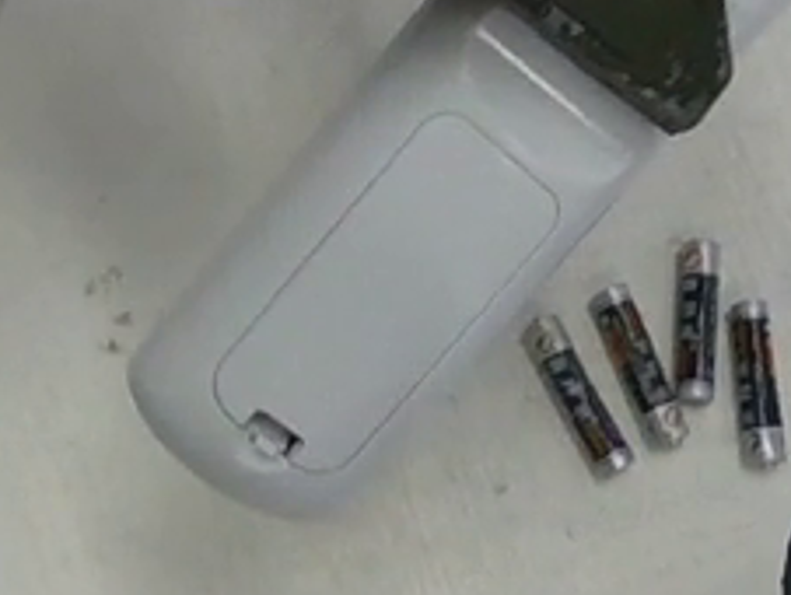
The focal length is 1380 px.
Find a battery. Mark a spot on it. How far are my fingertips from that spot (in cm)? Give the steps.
Where the fingertips would meet: at (382, 540), depth ≈ 14.9 cm
Battery: at (575, 397), depth ≈ 34.3 cm
Ahead = object depth − fingertip depth = 34.3 − 14.9 = 19.4 cm
Right of the fingertips ≈ 4.4 cm
Down from the fingertips ≈ -1.1 cm
Straight-line distance = √(ahead² + right² + down²) = √(19.4² + 4.4² + (-1.1)²) = 19.9 cm
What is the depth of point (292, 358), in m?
0.22
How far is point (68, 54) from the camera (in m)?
0.35
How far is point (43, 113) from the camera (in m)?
0.35
